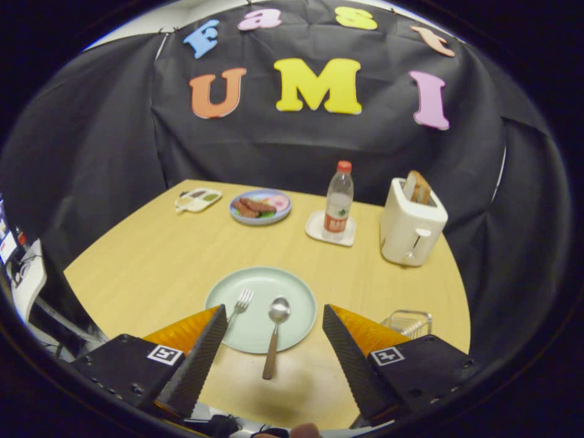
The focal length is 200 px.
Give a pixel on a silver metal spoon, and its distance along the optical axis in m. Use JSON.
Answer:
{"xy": [274, 336], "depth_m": 0.266}

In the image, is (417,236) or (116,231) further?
(116,231)

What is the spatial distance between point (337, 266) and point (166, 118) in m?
1.117

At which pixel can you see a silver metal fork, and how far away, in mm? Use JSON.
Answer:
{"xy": [243, 303], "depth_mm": 328}

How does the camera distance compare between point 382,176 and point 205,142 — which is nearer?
point 382,176

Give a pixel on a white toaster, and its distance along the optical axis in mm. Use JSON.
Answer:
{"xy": [410, 225], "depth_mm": 361}

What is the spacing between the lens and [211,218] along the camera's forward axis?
59.5cm

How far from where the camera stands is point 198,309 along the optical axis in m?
0.313

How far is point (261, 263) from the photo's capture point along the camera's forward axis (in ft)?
1.435

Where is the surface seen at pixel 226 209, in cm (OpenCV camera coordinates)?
(-22.2, -3.8, 64.3)

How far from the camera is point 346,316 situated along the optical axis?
4.65 inches

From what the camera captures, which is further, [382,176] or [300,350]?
[382,176]

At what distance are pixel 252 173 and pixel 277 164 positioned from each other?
133mm

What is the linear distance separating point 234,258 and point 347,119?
0.680m

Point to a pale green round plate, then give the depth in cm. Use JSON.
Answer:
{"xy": [293, 286], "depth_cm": 36.1}

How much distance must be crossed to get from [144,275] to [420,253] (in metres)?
0.673

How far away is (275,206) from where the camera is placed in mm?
653

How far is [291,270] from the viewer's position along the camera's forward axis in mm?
421

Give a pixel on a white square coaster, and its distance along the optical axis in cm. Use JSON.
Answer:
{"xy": [317, 229], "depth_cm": 55.0}

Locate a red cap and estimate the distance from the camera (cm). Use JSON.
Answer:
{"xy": [344, 167], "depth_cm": 39.8}

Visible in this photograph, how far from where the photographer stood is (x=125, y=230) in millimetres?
507

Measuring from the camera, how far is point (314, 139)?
0.726m

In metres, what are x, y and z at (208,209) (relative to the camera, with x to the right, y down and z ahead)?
(-0.290, -0.039, 0.644)
